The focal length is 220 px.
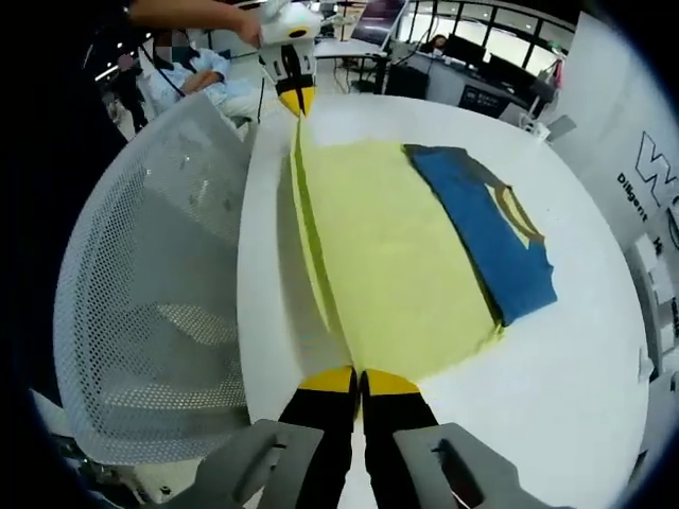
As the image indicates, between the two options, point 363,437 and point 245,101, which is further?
point 245,101

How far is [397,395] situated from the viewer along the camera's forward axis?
8.3cm

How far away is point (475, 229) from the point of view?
0.281 m

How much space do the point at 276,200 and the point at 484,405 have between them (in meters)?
0.355

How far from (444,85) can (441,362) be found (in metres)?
2.496

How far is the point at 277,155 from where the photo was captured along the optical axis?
1.080ft

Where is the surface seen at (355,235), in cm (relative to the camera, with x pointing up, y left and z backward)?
(3.4, -0.4, -26.0)

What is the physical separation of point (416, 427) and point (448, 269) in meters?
0.217

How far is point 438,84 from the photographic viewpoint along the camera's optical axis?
1639 millimetres

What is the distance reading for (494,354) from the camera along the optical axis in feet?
0.672

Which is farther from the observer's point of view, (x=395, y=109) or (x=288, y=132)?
(x=395, y=109)

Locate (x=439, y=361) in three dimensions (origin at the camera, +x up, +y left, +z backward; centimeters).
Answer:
(-9.7, -8.7, -19.9)

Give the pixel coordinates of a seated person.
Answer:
(202, 80)

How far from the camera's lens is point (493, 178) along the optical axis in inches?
14.09

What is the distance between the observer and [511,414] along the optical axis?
6.64 inches

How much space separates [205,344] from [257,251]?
11.8 centimetres

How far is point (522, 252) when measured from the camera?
0.896ft

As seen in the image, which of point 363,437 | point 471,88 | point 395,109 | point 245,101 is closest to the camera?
point 363,437
